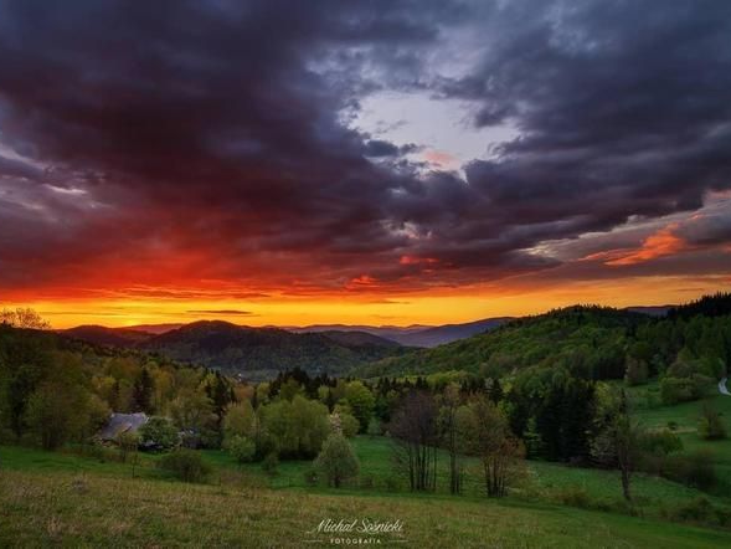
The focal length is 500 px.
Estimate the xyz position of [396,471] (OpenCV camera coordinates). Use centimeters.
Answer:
(374, 2387, 6124)

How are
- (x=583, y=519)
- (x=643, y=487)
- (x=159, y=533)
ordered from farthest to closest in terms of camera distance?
(x=643, y=487), (x=583, y=519), (x=159, y=533)

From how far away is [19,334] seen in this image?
171ft

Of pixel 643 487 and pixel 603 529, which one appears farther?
pixel 643 487

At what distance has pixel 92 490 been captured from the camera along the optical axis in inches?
835

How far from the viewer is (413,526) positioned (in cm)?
2264

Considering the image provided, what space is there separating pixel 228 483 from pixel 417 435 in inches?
1008

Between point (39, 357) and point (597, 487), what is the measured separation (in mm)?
71373

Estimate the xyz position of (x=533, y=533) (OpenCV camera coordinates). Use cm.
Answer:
(845, 1308, 2566)

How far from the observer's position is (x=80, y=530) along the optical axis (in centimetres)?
1385

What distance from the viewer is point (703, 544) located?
102 feet

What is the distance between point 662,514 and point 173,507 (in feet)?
142

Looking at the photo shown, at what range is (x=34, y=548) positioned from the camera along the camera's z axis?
11.6 meters

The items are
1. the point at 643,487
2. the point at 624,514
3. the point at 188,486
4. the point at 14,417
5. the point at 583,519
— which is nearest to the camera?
the point at 188,486

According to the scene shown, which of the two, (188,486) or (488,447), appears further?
(488,447)

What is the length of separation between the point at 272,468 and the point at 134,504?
61.4m

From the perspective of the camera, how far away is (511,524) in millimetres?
27920

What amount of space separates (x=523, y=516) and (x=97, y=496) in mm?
26136

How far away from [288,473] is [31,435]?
37175 mm

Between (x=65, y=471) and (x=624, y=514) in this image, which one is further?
(x=624, y=514)

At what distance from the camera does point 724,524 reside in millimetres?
42507

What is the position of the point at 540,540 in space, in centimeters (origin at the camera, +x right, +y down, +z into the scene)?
(812, 1239, 2362)

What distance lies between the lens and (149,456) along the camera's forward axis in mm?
70913
